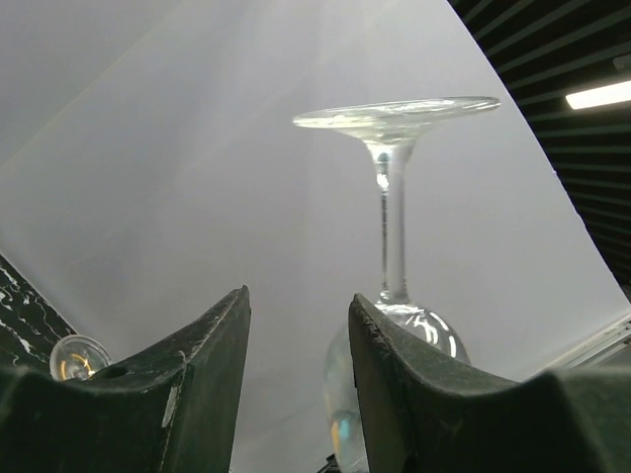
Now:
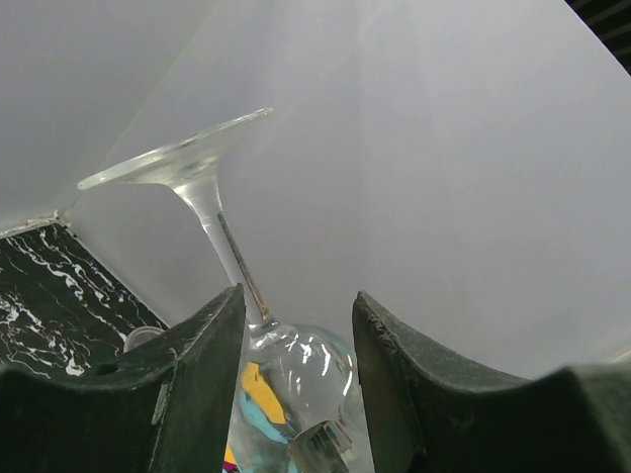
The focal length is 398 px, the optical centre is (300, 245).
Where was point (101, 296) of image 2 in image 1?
[3, 296]
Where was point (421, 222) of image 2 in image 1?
[355, 249]
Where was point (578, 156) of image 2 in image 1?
[495, 205]
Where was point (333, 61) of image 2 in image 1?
[288, 84]
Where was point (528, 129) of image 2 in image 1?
[456, 176]
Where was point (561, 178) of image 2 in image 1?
[480, 222]
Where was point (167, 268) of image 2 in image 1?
[85, 271]
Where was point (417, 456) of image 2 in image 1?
on the gripper
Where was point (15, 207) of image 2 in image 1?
out of view
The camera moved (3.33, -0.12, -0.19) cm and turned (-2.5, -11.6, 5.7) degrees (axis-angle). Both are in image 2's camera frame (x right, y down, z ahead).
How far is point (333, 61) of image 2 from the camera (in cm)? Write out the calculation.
In image 1: (288, 84)
Lens distortion: small
Corrected for the turn = (288, 84) rotated by (2.5, 11.6, -5.7) degrees = (352, 60)
Parallax in x = 352 − 333 = 19 px
Pixels from centre = 352 − 300 = 52 px
Depth = (focal length × move right − pixels from centre × move ahead) ÷ parallax = (398 × 3.33 − 52 × (-0.19)) ÷ 19 = (1325.34 − (-9.88)) ÷ 19 = 1335.22 ÷ 19 = 70.3 cm
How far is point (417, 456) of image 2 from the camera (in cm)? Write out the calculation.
In image 1: it moves with the camera, so can't triangulate
Estimated depth ≈ 6.6 cm
